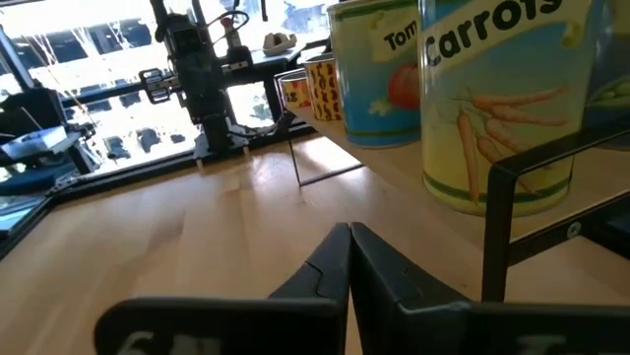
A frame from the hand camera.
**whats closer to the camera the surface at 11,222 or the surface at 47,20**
the surface at 11,222

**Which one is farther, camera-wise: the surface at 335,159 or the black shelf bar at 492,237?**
the surface at 335,159

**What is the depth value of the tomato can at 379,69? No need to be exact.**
approximately 21 centimeters

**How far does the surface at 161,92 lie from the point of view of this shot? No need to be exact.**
approximately 53 centimeters

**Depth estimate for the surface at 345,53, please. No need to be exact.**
approximately 21 centimeters

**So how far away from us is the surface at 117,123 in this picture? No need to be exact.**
approximately 290 centimeters

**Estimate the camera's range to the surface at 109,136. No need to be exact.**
approximately 288 centimeters

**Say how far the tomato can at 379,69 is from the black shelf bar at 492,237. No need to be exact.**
approximately 13 centimeters

